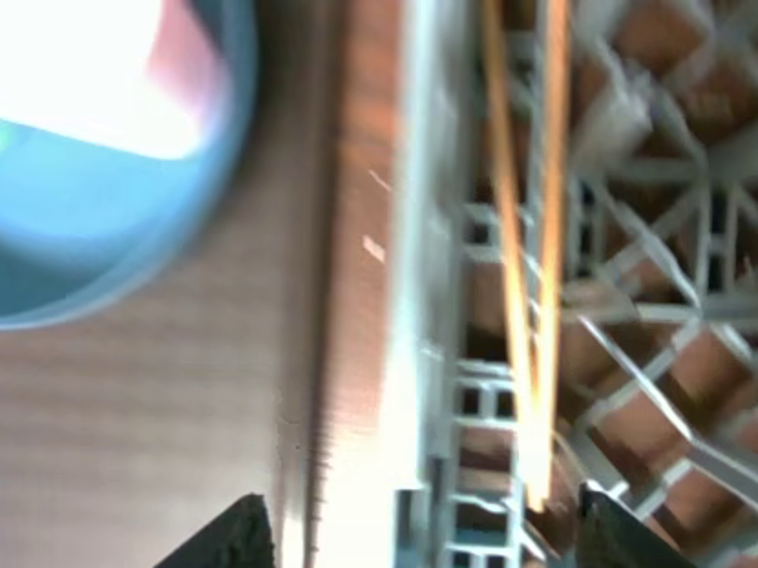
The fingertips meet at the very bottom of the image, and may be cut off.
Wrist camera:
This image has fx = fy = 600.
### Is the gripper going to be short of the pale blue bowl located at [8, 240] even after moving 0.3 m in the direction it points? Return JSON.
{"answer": false}

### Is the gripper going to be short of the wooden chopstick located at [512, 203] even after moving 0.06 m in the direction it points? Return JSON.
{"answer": true}

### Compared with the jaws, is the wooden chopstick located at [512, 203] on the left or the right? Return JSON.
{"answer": "right"}

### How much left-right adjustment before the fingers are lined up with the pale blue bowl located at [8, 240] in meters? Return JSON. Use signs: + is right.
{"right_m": -0.184}

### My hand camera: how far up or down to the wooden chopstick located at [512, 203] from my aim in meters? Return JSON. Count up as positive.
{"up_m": 0.020}

